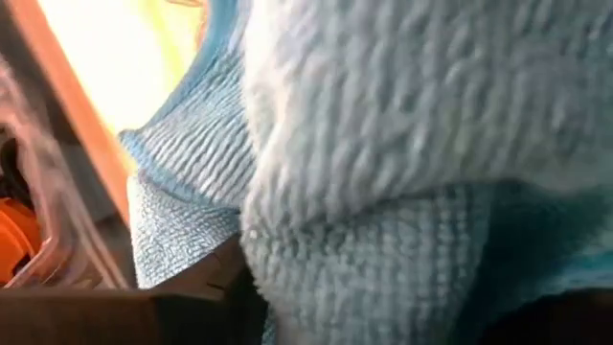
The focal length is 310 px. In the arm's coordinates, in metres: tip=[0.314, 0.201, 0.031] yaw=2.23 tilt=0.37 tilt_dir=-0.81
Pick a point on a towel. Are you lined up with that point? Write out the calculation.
Towel: at (375, 134)
Going straight down, the gripper lands at: (362, 184)
Offset right in the picture ≈ 0.018 m
Offset up in the picture ≈ 0.046 m
Picture right, in the arm's axes = (cos(yaw), sin(yaw)) = (cos(2.23), sin(2.23)) = (-0.612, 0.790)
Picture up, in the arm's axes = (-sin(yaw), cos(yaw)) = (-0.790, -0.612)
Move = offset right * picture right + offset up * picture up = 0.018 * (-0.612, 0.790) + 0.046 * (-0.790, -0.612) = (-0.047, -0.014) m
Target = tip + move = (0.314, 0.201) + (-0.047, -0.014) = (0.267, 0.187) m
Distance to move = sqrt((-0.047)^2 + (-0.014)^2) = 0.049 m
Lined up (within 0.02 m)? 0.049 >= 0.02, so no
